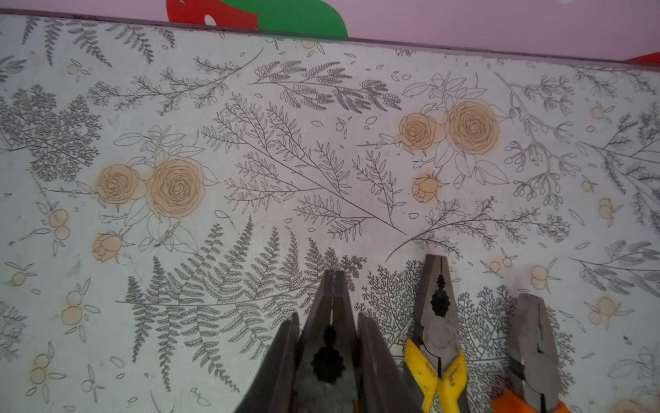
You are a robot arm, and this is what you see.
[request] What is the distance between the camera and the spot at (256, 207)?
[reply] Relative to the camera, the spot at (256, 207) sits at a depth of 16.1 centimetres.
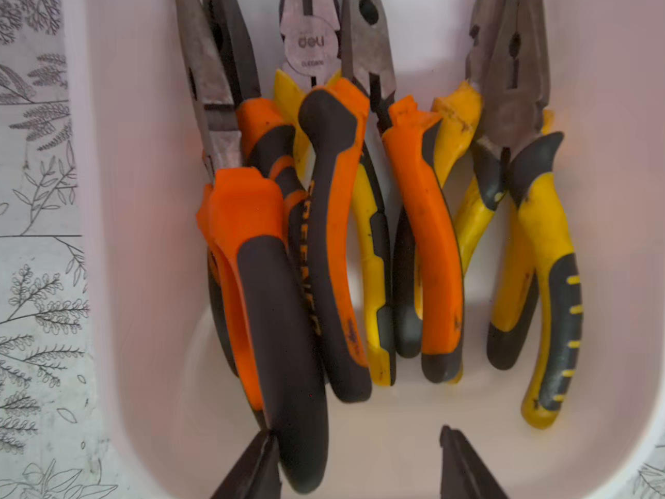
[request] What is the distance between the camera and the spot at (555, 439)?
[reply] Relative to the camera, the spot at (555, 439) sits at a depth of 11.0 centimetres.
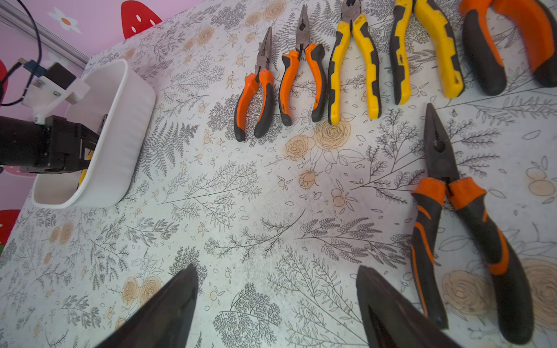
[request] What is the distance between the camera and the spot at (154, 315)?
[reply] Relative to the camera, the spot at (154, 315) sits at a depth of 6.9 centimetres.
